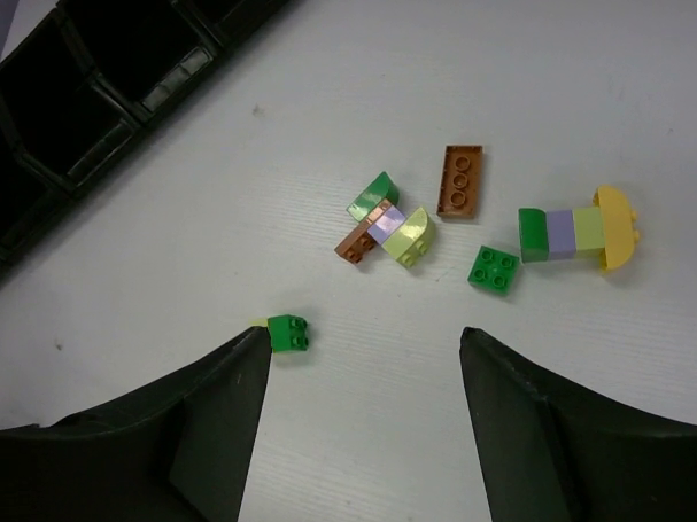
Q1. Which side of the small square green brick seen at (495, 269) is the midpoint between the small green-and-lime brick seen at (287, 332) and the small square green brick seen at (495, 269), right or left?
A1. Left

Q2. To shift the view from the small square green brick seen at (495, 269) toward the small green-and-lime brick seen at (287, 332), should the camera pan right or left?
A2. Left

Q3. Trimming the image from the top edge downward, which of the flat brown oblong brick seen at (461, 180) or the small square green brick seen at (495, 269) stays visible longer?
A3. The small square green brick

